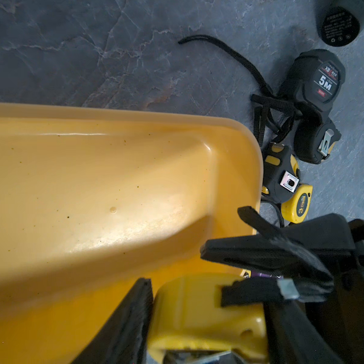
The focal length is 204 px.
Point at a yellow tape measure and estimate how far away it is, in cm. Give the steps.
Position in the image: (193, 309)
Edges: (152, 316), (264, 318)
Size in the image = √((264 - 152)² + (318 - 316)²) = 112 px
Real size ≈ 4.1 cm
Distance from the camera = focal length · real size / size in the image = 204 · 4.1 / 112 = 7.5 cm
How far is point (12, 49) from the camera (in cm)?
13.2
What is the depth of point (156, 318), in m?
0.08
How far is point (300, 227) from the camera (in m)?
0.12
